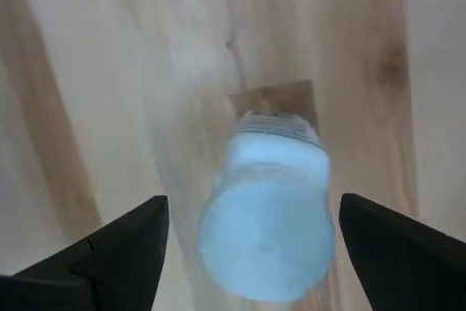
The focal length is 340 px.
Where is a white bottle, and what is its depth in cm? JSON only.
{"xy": [267, 232], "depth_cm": 9.2}
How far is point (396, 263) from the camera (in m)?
0.076
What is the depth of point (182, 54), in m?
0.166
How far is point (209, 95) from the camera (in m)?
0.170
